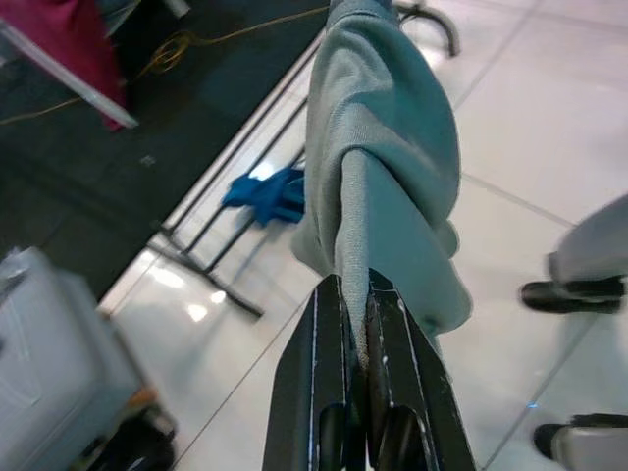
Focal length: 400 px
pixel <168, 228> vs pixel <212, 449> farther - pixel <168, 228>
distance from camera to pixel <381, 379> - 6.7 centimetres
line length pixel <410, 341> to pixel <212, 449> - 103.7 centimetres
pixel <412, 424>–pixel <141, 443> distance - 108.0 centimetres
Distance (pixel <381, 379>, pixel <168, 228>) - 133.1 centimetres
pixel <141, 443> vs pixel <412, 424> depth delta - 87.1 centimetres
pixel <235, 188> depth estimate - 110.8 centimetres
